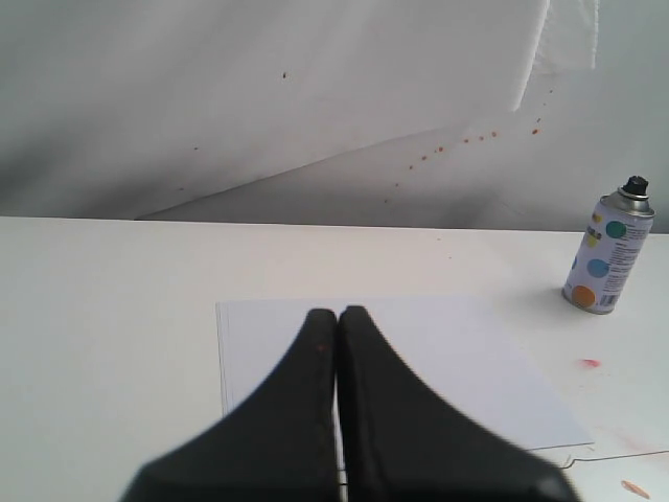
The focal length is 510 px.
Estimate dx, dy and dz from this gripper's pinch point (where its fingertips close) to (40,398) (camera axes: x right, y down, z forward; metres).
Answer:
(-0.229, 0.101, 0.285)

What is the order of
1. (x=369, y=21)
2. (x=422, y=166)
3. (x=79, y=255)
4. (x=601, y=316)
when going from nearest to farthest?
(x=79, y=255), (x=601, y=316), (x=369, y=21), (x=422, y=166)

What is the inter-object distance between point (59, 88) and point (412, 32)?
0.471 m

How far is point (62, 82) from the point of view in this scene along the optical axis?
0.656 meters

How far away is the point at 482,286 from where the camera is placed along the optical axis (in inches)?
25.80

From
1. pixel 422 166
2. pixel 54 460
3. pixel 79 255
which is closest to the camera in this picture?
pixel 54 460

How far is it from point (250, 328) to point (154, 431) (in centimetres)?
14.2

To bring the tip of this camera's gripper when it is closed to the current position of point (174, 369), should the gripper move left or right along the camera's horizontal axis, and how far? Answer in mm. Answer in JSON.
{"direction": "left", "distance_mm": 140}

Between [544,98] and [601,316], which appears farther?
[544,98]

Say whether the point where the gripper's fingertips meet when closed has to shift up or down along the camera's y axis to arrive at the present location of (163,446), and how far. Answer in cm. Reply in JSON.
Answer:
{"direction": "down", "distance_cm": 13.0}

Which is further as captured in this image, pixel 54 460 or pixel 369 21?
pixel 369 21

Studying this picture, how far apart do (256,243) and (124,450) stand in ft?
1.068

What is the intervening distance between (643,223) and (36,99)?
0.747 m

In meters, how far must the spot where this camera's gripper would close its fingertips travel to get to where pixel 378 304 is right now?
0.471

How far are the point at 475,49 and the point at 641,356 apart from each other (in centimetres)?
45.6

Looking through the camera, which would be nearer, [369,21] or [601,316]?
[601,316]

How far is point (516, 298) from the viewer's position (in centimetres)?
63.9

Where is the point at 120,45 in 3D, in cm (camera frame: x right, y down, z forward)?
(-26.3, -22.6, 64.5)

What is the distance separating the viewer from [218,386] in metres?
0.443

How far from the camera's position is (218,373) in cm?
45.6

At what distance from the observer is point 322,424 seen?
6.9 centimetres

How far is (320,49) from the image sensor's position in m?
0.705

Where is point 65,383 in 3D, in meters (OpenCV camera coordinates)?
(-0.217, 0.126, 0.422)

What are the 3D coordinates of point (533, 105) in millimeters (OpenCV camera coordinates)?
(333, -203, 857)

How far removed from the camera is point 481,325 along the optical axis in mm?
577

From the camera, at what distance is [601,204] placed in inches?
24.13

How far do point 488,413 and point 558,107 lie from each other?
60.0 centimetres
